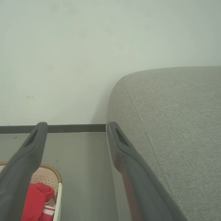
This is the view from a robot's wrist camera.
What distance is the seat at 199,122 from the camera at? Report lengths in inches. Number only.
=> 10.4
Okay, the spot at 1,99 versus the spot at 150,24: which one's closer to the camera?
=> spot at 150,24
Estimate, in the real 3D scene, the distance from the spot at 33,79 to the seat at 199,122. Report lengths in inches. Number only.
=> 21.0
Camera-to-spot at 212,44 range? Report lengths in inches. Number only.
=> 20.6
